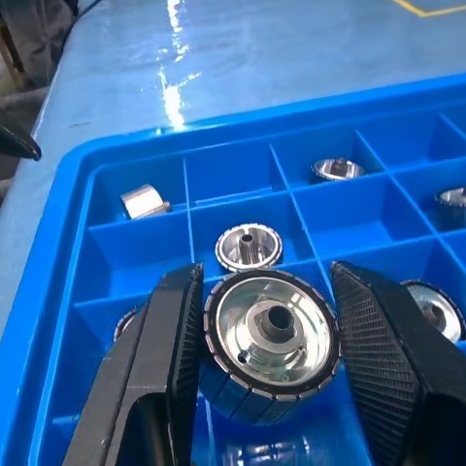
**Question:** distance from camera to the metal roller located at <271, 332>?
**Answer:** I'd say 0.086 metres.

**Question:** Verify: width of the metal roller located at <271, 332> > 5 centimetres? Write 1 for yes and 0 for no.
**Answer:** 0

